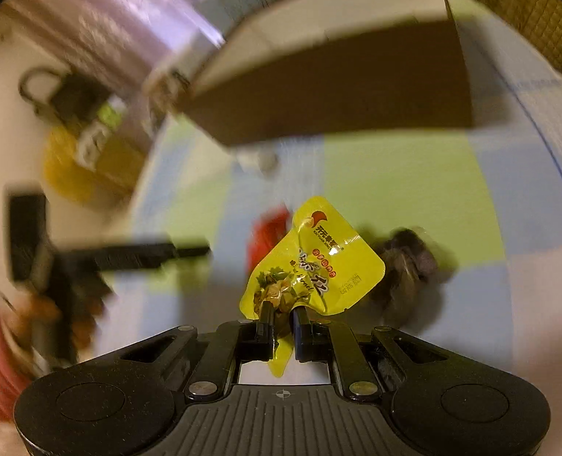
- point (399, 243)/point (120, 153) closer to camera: Point (399, 243)
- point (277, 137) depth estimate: 31.5 centimeters
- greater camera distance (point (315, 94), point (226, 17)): Point (226, 17)
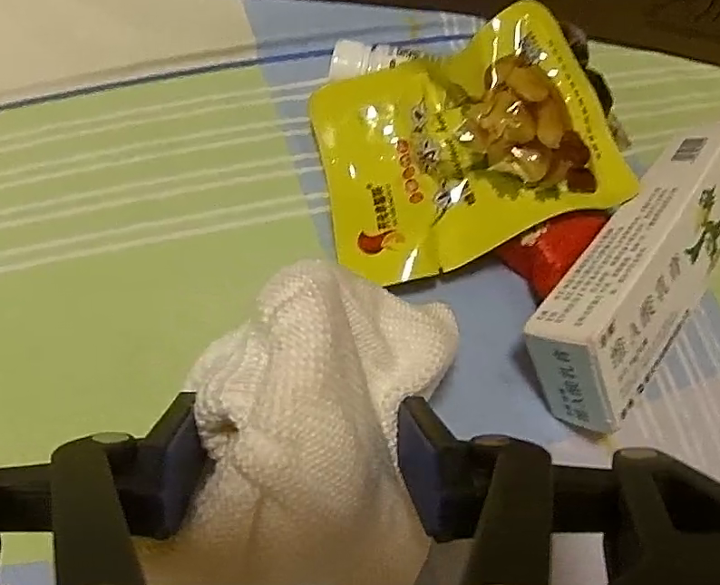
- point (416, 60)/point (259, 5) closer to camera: Point (416, 60)
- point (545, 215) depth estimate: 21.5 centimeters
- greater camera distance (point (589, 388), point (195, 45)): Point (195, 45)
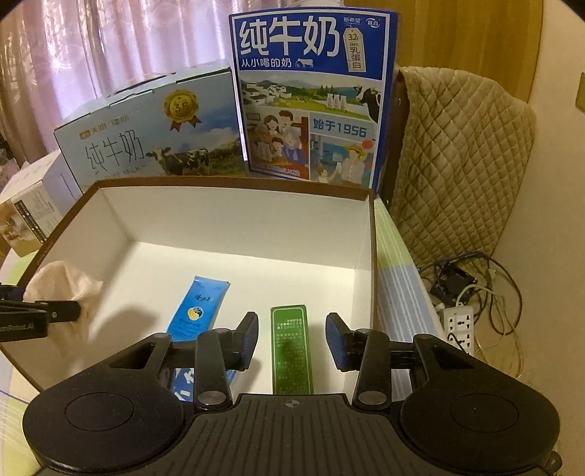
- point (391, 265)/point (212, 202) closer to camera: Point (212, 202)
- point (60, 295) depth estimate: 18.2 centimeters
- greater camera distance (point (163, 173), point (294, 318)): Point (163, 173)
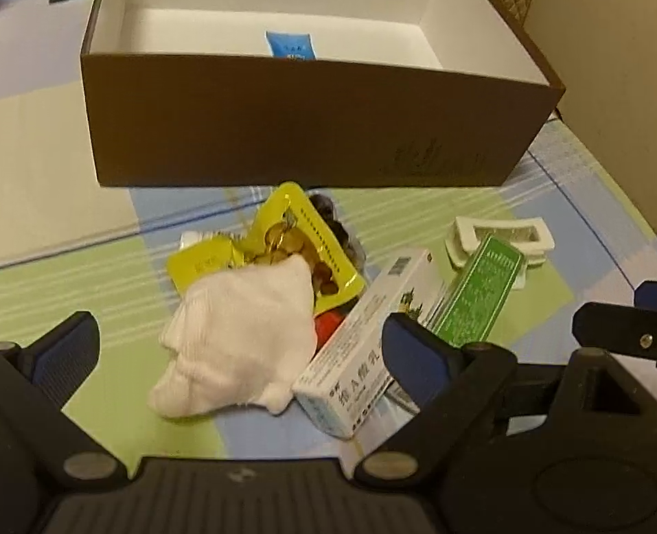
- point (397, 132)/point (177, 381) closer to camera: Point (177, 381)
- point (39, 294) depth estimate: 28.9 centimeters
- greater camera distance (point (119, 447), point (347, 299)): Point (347, 299)
